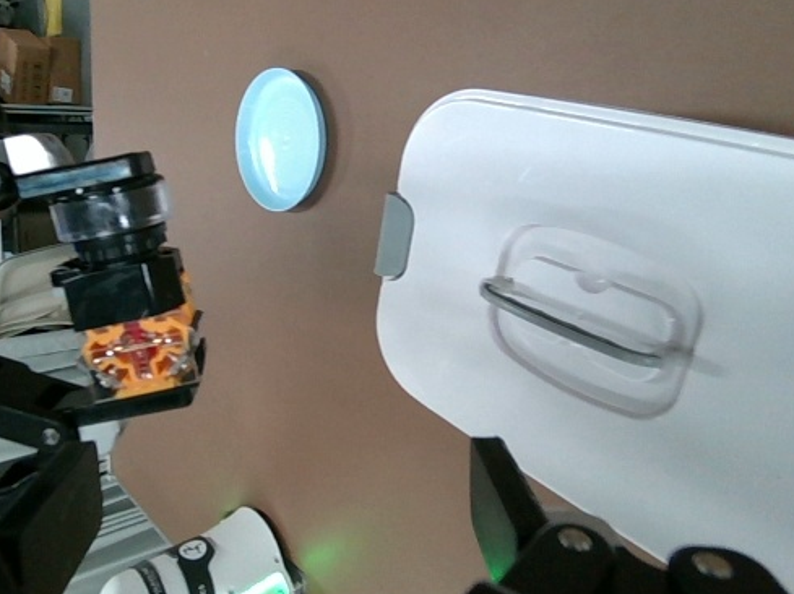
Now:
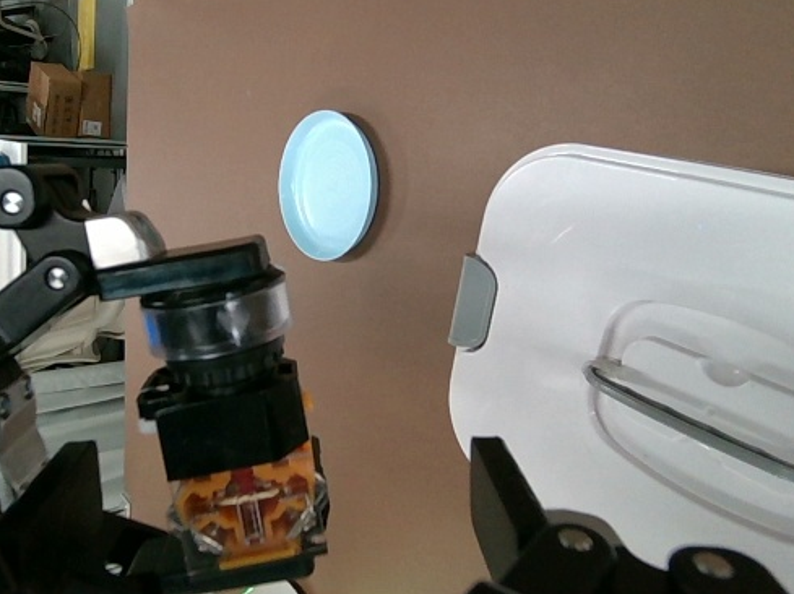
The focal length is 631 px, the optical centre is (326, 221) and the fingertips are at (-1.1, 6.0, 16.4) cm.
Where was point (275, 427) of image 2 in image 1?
[155, 290]
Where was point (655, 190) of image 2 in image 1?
[540, 128]
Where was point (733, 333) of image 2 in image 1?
[599, 248]
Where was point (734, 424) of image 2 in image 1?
[596, 324]
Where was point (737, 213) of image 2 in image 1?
[604, 145]
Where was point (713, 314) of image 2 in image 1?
[585, 233]
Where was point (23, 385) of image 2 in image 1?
out of view
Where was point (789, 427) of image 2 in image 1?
[637, 323]
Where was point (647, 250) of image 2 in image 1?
[533, 181]
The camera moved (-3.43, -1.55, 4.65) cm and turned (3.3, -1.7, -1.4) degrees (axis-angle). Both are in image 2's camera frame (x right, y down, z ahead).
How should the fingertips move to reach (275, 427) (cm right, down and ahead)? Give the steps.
Match in image 1: (155, 290)
Lens distortion: small
Corrected for the turn = (155, 290) rotated by (-3.3, 1.7, 1.4) degrees = (172, 322)
Disparity in y = 322 − 427 = -105 px
Pixels from centre = 322 − 221 = 101 px
Depth = (focal length × move down − pixels from centre × move ahead) ÷ disparity = (631 × (-1.55) − 101 × 4.65) ÷ (-105) = (-978.05 − 469.65) ÷ (-105) = -1447.7 ÷ (-105) = 13.8 cm
Right of the camera = (x − centre x) × depth ÷ focal length = (275 − 326) × 13.8 ÷ 631 = -1.1 cm
Down from the camera = (y − centre y) × depth ÷ focal length = (427 − 221) × 13.8 ÷ 631 = 4.5 cm
Offset = (right, down, depth) − fingertips = (-1.1, 4.5, 13.8) − (-1.1, 6.0, 16.4) = (0.0, -1.5, -2.6) cm
Between the fingers? maybe
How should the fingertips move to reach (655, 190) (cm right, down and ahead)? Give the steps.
Match in image 1: (540, 128)
Lens distortion: small
Corrected for the turn = (540, 128) rotated by (-3.3, 1.7, 1.4) degrees = (561, 170)
Disparity in x = 561 − 655 = -94 px
Pixels from centre = 561 − 326 = 235 px
Depth = (focal length × move right − pixels from centre × move ahead) ÷ disparity = (631 × (-3.43) − 235 × 4.65) ÷ (-94) = (-2164.33 − 1092.75) ÷ (-94) = -3257.08 ÷ (-94) = 34.6 cm
Right of the camera ≈ 18.2 cm
Down from the camera ≈ -1.7 cm
Offset = (right, down, depth) − fingertips = (18.2, -1.7, 34.6) − (-1.1, 6.0, 16.4) = (19.3, -7.7, 18.2) cm
Between the fingers? no
